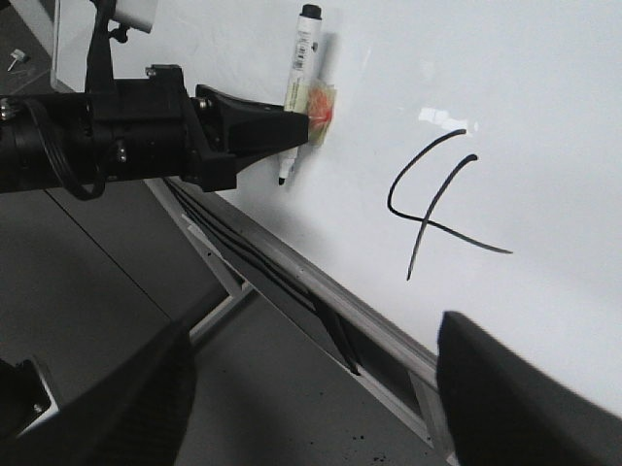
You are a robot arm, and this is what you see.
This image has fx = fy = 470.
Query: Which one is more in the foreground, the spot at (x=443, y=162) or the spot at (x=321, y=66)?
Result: Of the spot at (x=443, y=162) and the spot at (x=321, y=66), the lower depth value goes to the spot at (x=443, y=162).
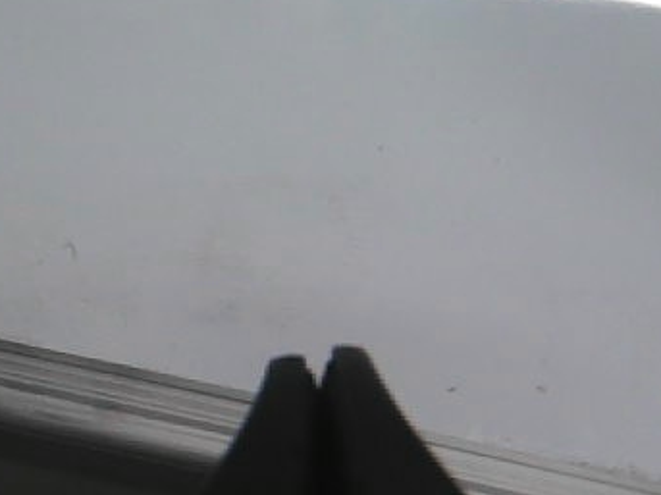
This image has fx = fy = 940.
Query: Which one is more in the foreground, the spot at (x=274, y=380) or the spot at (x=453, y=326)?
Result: Of the spot at (x=274, y=380) and the spot at (x=453, y=326), the lower depth value goes to the spot at (x=274, y=380).
